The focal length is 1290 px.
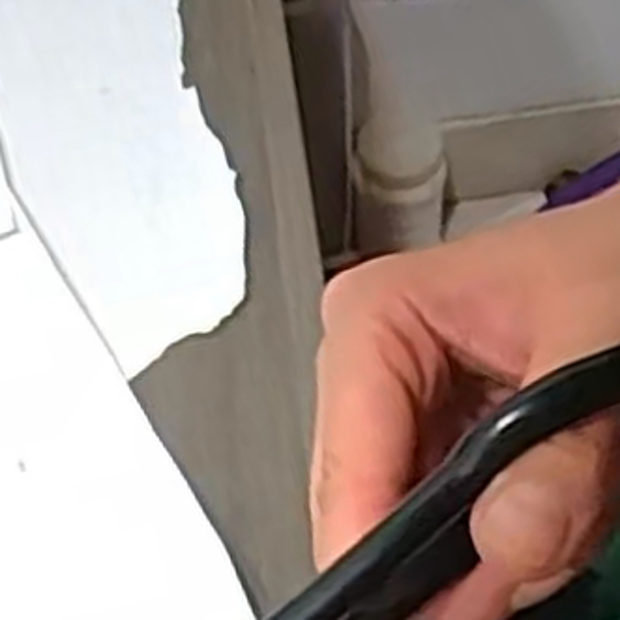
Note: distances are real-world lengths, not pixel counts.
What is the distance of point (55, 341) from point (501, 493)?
0.183 metres

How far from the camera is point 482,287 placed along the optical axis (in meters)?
0.276

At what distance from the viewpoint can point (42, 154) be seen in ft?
1.359

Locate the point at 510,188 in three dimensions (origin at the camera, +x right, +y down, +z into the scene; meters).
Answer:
(0.207, -0.127, 1.342)

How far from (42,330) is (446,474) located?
180mm

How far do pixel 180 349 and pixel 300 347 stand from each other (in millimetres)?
35

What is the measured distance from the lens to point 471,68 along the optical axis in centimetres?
119.7

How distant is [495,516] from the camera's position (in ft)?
0.748

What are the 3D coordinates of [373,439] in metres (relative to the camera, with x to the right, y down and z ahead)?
(0.013, 0.026, 0.268)

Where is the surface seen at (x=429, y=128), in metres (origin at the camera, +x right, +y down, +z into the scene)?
(0.115, -0.176, 1.244)

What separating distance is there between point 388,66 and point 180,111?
751mm

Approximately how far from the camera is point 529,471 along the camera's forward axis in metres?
0.231

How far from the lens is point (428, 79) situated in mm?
1190

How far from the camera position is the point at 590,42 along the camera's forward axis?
1216 mm

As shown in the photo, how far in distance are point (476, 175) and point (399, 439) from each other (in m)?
1.072

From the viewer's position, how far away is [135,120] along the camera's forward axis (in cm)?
42.8

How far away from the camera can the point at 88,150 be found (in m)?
0.419
